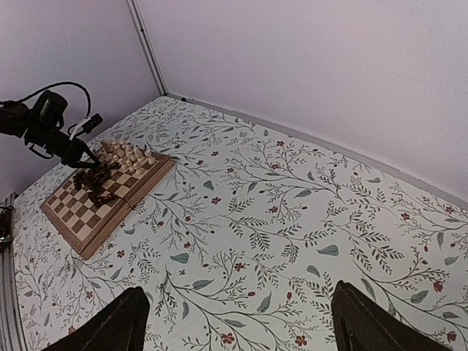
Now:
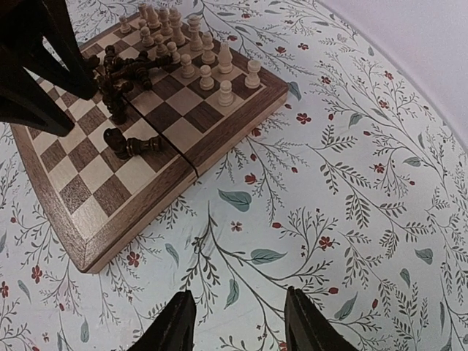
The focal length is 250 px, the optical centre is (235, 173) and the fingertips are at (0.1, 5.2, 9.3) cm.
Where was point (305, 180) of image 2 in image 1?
[220, 236]
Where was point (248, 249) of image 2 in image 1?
[190, 283]
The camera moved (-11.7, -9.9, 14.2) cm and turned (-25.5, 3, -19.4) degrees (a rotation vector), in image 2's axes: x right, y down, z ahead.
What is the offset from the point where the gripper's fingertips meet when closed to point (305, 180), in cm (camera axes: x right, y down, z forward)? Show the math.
Match in image 1: (220, 236)
Lens distortion: small
With the camera's turn undone = (220, 236) rotated by (25.5, -3, 19.4) degrees = (206, 114)
Disparity in x = 206 - 305 = -99 px
Pixels from centre = 206 - 235 = -29 px
Depth = (focal length * move right - pixels from centre * move ahead) / disparity = (250 * (-11.7) - (-29) * 14.2) / (-99) = (-2925 - (-411.8)) / (-99) = -2513.2 / (-99) = 25.4 cm
Right of the camera ≈ 7.3 cm
Down from the camera ≈ 0.7 cm
Offset = (right, down, depth) - fingertips = (7.3, 0.7, 25.4) - (0.1, 5.2, 9.3) = (7.2, -4.5, 16.1) cm
Is that point where the fingertips would close? no
